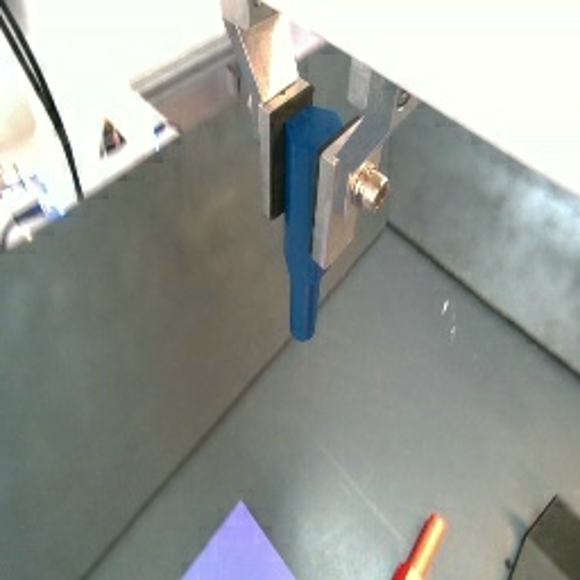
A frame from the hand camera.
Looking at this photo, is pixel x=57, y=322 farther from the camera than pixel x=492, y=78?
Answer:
yes
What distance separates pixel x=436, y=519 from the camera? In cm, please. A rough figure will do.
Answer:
32 cm
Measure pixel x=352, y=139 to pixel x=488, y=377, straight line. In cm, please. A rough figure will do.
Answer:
39 cm
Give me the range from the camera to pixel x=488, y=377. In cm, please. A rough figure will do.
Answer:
41 cm
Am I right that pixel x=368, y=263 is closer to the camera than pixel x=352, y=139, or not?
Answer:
no
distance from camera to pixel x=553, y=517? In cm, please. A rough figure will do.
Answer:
32 cm
